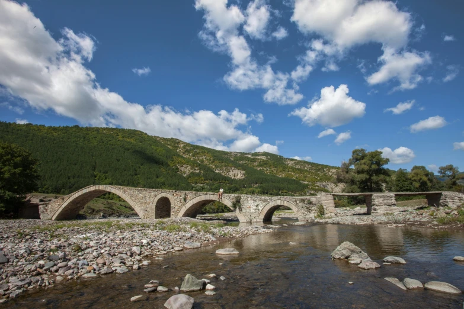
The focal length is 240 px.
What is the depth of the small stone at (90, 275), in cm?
613.7
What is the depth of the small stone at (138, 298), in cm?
473.4
